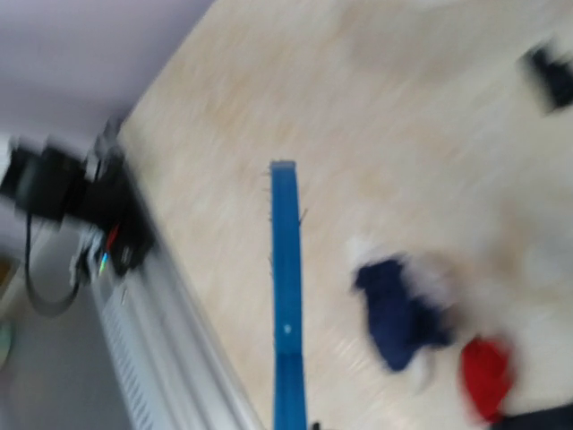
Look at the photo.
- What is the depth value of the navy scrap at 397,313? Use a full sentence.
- Relative to the camera, the navy scrap at 397,313 sits at a depth of 24.2 cm.
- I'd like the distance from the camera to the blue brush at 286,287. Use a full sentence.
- The distance between the camera and the blue brush at 286,287 comes out to 12.4 cm.
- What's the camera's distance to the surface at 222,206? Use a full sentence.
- From the lens, the surface at 222,206 is about 43.2 cm away.
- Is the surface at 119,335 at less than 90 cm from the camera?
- Yes
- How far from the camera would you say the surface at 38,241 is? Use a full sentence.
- The range from the camera to the surface at 38,241 is 73.9 cm.
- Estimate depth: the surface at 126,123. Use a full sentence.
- From the lens, the surface at 126,123 is about 66.4 cm away.
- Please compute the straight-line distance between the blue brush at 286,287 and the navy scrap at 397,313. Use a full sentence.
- The estimated distance from the navy scrap at 397,313 to the blue brush at 286,287 is 13.7 cm.
